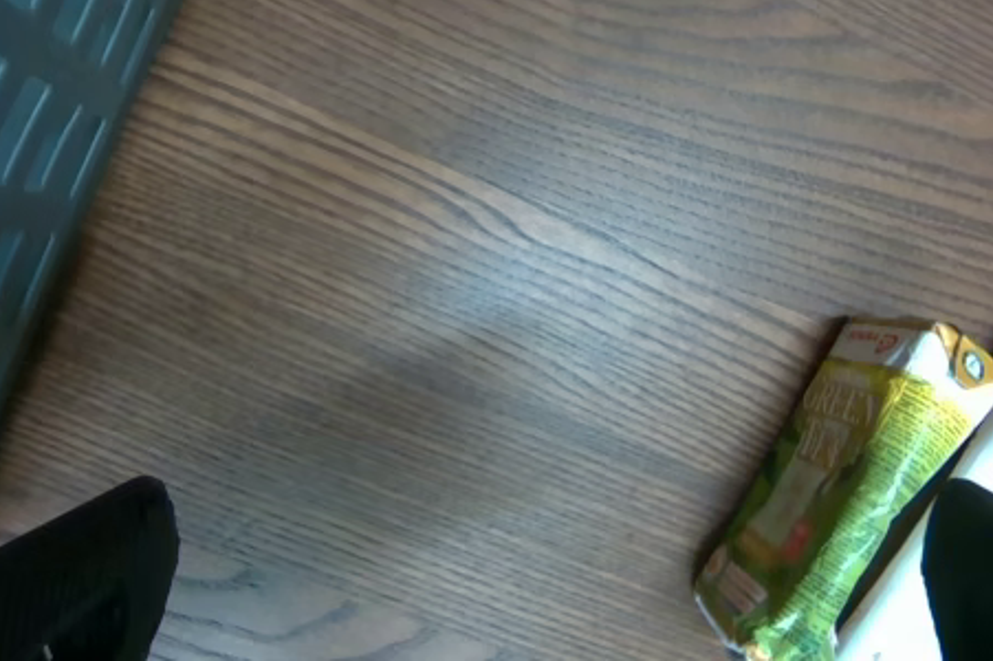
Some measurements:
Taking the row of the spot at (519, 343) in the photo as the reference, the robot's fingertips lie below it.
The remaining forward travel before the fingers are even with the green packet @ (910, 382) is 131 millimeters.
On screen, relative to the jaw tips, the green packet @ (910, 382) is higher.
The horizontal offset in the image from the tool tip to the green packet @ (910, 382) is 128 millimeters to the right.
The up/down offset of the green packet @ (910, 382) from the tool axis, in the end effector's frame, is 71 millimeters down.
